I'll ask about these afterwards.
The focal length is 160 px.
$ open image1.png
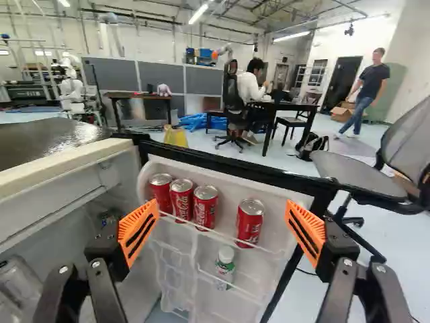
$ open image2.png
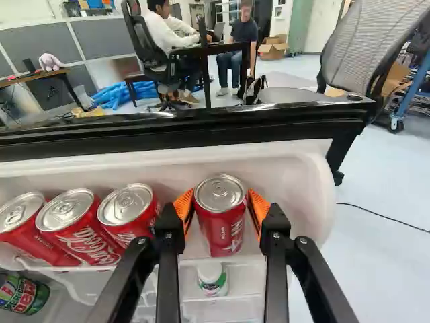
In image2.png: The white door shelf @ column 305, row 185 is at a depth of 17.9 cm.
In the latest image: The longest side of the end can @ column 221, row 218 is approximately 10.0 cm.
